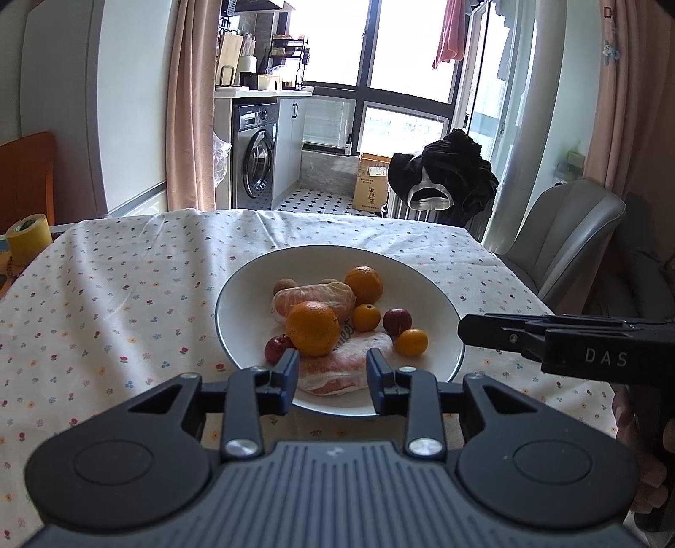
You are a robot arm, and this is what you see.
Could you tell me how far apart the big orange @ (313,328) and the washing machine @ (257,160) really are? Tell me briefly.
approx 1761mm
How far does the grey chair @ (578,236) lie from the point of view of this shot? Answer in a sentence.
It's 748mm away.
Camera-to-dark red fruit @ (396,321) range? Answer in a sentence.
Its depth is about 259mm.
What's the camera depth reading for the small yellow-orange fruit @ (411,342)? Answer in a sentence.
It's roughly 241mm from the lens.
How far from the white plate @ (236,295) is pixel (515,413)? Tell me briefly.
~234mm
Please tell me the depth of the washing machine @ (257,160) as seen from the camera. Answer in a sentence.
It's roughly 1752mm from the lens.
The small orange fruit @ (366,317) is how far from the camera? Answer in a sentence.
I'd say 274mm.
